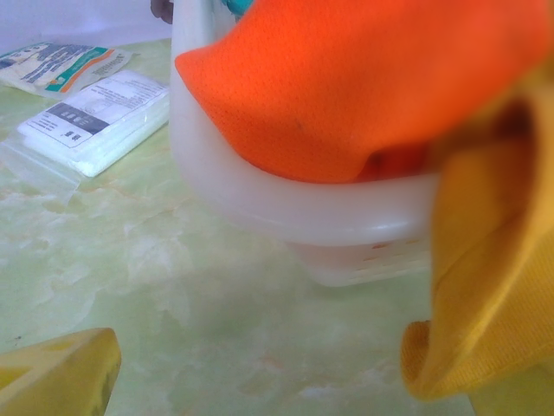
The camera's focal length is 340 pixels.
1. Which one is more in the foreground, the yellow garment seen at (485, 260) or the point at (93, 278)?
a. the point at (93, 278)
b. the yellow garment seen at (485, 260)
b
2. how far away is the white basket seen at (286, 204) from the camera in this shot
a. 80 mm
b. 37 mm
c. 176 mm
a
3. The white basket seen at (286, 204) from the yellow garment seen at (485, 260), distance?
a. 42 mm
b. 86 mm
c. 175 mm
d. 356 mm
a
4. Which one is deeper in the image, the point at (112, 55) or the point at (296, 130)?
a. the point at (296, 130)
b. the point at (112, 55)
b
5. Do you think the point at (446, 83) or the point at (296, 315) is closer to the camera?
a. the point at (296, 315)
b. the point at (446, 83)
b
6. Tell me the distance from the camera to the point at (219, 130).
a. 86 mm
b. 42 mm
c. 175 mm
a
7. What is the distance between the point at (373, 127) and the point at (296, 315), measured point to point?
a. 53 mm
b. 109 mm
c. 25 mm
b
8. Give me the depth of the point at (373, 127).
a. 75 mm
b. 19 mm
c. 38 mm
a
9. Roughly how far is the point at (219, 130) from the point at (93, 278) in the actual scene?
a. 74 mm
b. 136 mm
b
